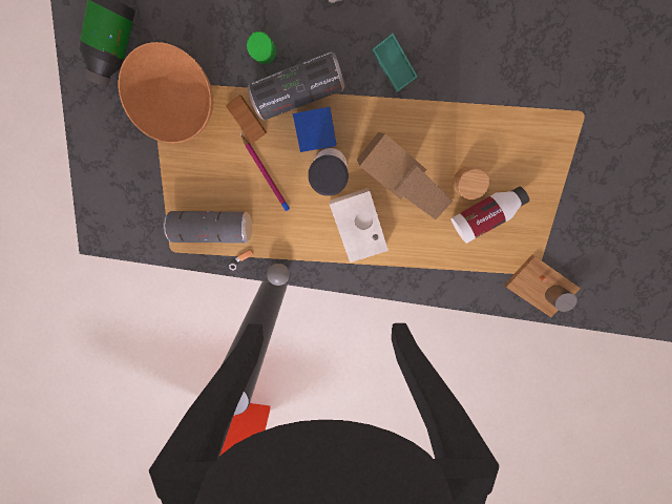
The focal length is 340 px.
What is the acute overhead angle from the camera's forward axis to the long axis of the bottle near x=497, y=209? 56 degrees
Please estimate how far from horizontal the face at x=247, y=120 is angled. 1 degree
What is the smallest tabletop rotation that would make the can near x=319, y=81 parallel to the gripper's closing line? 19 degrees
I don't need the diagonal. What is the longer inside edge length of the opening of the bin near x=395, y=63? 6.4 cm
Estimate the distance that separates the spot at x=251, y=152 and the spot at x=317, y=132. 12.4 cm
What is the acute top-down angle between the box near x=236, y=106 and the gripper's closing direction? 57 degrees
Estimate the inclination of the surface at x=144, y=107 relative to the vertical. 29 degrees
